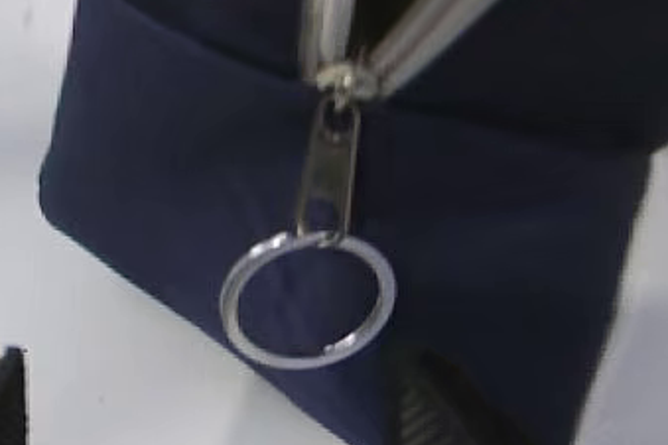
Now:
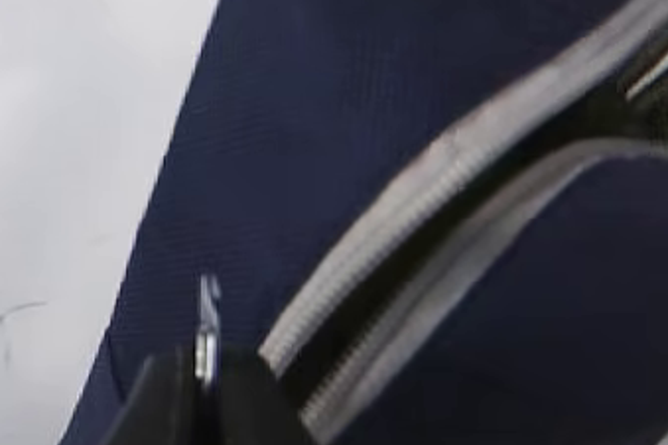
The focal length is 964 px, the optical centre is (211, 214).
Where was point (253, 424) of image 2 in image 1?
on the gripper
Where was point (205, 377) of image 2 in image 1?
on the gripper
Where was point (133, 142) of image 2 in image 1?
out of view
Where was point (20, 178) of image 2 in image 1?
out of view
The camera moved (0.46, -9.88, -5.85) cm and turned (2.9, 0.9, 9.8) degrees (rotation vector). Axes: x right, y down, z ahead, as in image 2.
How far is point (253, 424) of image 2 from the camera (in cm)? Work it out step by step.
Same point in image 1: it moves with the camera, so can't triangulate
Depth by eye ≈ 9.7 cm
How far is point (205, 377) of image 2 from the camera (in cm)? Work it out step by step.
Same point in image 1: it moves with the camera, so can't triangulate
Depth by eye ≈ 10.8 cm
